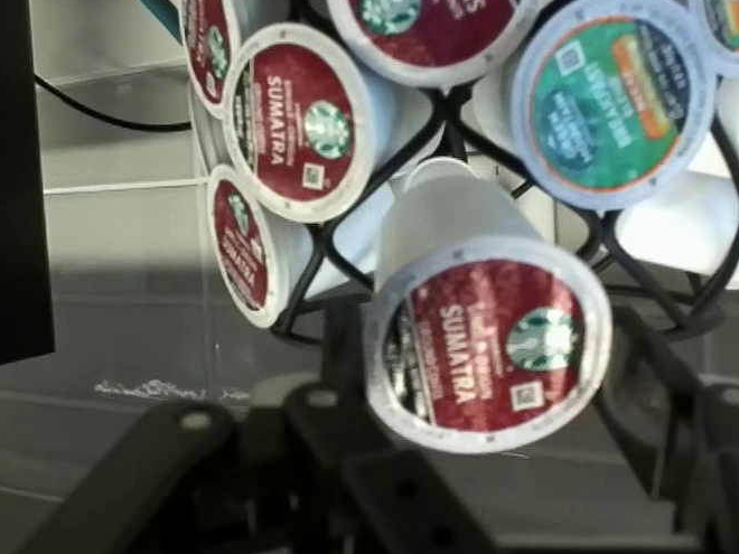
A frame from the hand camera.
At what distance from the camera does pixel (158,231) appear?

About 73.3 centimeters

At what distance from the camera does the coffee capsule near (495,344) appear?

About 16.2 centimeters

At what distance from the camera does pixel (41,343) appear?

About 57.4 centimeters

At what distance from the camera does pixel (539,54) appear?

About 18.6 centimeters

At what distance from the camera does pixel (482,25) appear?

About 18.9 centimeters

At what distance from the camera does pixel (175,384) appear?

About 74.7 centimeters

